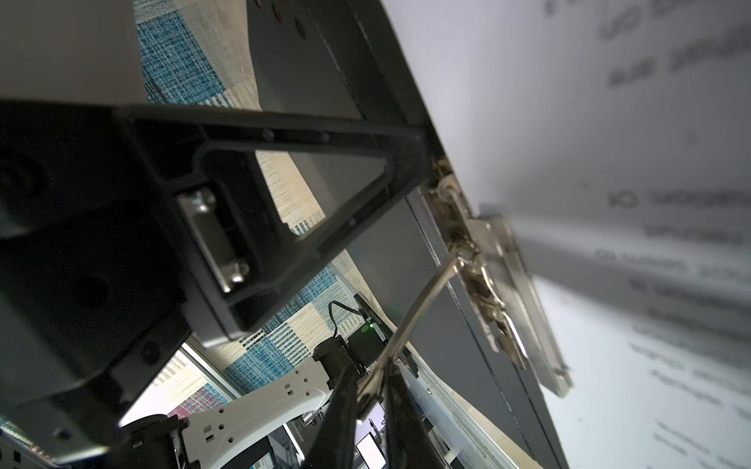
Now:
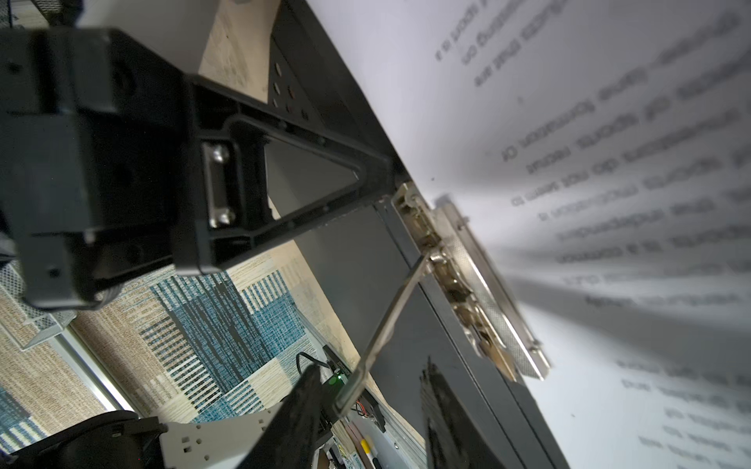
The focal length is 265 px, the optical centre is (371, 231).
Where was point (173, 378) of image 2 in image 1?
hidden
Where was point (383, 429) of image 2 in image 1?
[415, 375]
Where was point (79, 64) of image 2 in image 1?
out of view
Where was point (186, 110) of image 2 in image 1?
moved
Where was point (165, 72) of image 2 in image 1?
moved
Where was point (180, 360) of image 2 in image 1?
hidden
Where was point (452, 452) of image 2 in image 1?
on the gripper
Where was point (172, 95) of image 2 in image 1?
moved
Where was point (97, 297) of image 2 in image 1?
moved
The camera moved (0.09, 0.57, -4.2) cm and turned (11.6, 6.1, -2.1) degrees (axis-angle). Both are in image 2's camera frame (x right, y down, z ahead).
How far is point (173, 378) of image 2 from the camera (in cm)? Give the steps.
Same point in image 1: hidden, so can't triangulate
Depth by eye ≈ 62.7 cm
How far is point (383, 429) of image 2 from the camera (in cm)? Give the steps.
Same point in image 1: (415, 375)
Lens distortion: small, but non-square pixels can throw off triangulation
Depth by eye ≈ 44.2 cm
